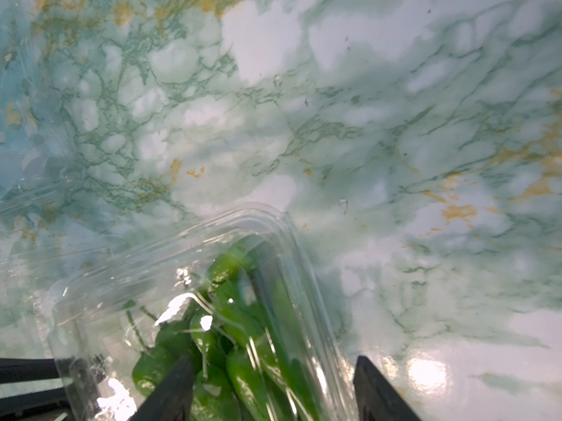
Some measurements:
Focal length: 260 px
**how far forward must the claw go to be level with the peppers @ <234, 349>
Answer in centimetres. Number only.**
2.5

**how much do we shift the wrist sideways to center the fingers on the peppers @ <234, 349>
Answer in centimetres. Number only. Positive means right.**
-1.5

